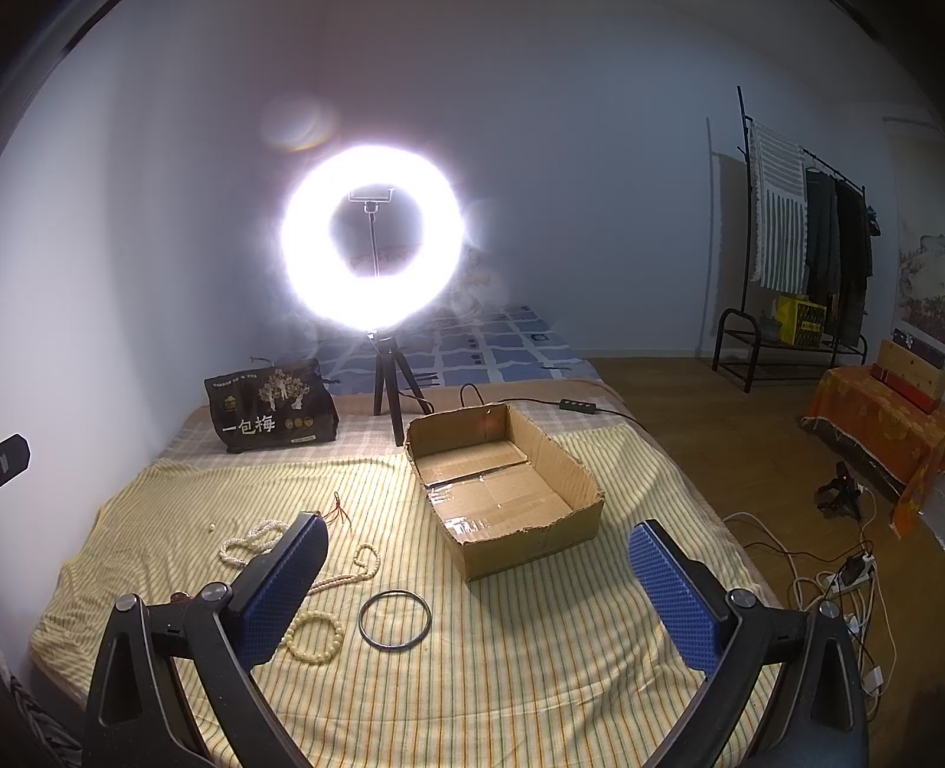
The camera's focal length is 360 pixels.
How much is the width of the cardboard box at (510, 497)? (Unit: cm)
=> 18.3 cm
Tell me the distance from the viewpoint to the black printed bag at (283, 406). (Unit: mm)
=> 573 mm
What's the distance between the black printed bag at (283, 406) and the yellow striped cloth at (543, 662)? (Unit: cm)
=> 55.3 cm
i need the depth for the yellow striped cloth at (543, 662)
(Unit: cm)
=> 25.5 cm
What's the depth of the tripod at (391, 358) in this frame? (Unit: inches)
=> 23.6 in
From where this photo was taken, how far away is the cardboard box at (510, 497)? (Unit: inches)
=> 18.0 in
